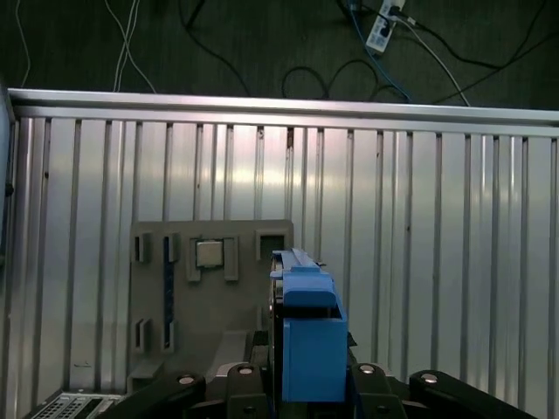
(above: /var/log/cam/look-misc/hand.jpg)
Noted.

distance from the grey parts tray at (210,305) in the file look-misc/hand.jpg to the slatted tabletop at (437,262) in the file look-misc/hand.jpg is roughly 30.5 centimeters
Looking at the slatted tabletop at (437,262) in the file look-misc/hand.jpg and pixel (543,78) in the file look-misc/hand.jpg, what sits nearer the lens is the slatted tabletop at (437,262) in the file look-misc/hand.jpg.
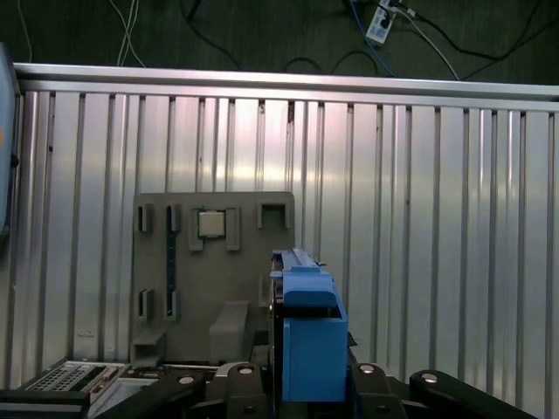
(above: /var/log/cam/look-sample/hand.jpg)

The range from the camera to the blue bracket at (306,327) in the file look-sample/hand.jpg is 11.4 centimeters.
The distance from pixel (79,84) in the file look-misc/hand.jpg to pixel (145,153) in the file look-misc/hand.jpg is 111.0 centimeters.
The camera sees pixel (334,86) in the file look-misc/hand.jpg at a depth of 131.2 centimeters.
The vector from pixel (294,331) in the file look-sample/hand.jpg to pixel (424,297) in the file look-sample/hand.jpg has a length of 40.5 centimeters.
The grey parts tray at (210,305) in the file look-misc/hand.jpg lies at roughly 44.2 centimeters from the camera.
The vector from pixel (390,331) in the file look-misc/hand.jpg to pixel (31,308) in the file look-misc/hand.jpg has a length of 47.0 centimeters.
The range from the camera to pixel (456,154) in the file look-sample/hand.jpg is 47.0 centimeters.
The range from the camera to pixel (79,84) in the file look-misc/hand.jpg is 130.6 centimeters.
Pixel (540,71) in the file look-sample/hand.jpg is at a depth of 134.9 centimeters.
